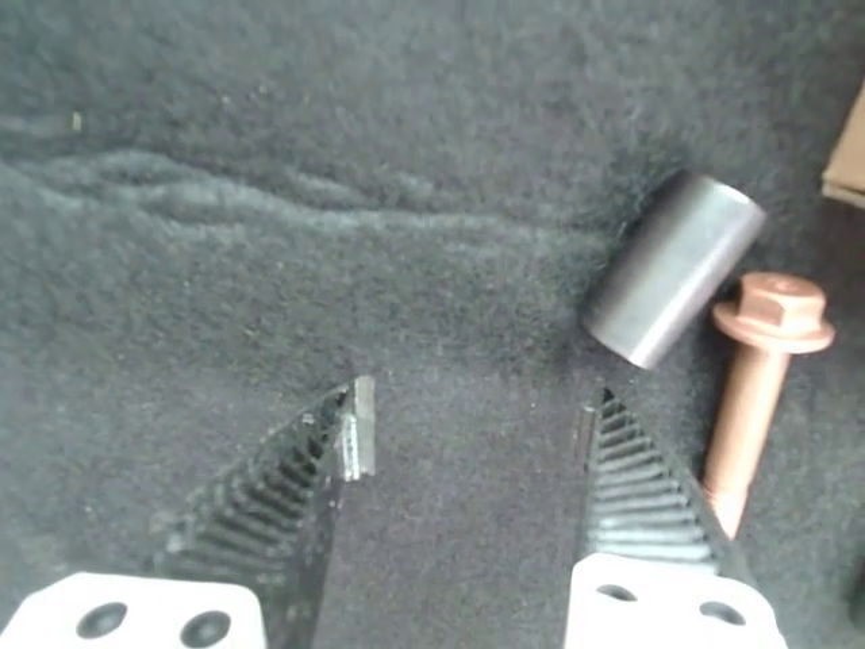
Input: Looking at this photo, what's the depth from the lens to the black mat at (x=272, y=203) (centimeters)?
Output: Approximately 12.7 cm.
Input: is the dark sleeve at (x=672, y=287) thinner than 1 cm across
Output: No.
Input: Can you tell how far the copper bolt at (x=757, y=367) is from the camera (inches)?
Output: 5.2 in from the camera.
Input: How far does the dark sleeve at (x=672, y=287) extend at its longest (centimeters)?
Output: Roughly 3.8 cm.
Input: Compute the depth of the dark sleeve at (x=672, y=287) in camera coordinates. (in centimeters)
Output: Depth: 11.9 cm.
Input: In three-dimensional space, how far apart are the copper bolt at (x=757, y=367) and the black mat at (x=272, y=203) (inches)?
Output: Roughly 4.2 in in a straight line.
